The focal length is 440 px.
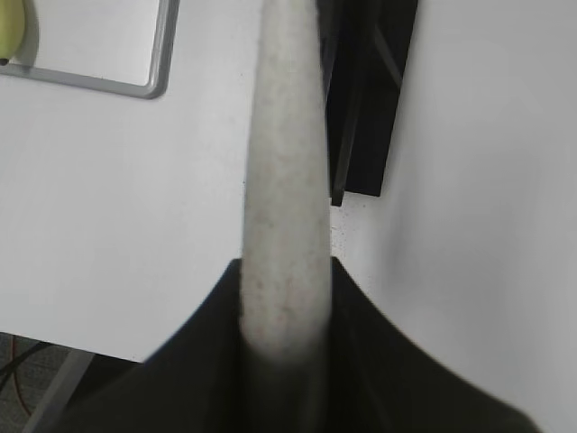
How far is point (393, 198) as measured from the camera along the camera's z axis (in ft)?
1.049

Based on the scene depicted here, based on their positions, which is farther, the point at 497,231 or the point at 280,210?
the point at 497,231

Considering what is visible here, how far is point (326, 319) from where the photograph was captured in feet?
0.305

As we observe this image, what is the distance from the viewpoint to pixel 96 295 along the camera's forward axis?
0.348 meters

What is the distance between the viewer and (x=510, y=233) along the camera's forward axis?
0.315 meters

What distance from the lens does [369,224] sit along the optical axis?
0.323 meters

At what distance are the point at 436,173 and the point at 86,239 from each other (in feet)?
0.880

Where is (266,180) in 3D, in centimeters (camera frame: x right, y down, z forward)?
(-0.5, -0.4, 9.0)

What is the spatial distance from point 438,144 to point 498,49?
0.244 ft

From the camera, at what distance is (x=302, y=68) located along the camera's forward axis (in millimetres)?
93

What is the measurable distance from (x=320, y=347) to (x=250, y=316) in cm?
1.6

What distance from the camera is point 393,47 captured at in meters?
0.304

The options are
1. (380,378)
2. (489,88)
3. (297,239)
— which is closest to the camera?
(380,378)

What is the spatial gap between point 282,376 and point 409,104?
26.1 centimetres

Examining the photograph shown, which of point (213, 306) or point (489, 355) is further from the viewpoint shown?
point (489, 355)

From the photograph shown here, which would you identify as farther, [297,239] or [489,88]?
[489,88]

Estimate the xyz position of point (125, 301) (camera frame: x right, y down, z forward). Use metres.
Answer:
(-0.128, 0.079, 0.346)

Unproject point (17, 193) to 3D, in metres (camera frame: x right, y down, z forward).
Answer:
(-0.211, -0.005, 0.346)

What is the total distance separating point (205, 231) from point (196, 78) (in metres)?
0.114

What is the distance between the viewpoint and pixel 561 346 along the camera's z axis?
1.047ft

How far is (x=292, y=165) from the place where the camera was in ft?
0.294

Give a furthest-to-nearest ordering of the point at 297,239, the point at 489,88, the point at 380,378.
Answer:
the point at 489,88 → the point at 297,239 → the point at 380,378

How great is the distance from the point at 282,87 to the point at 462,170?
25.4 centimetres
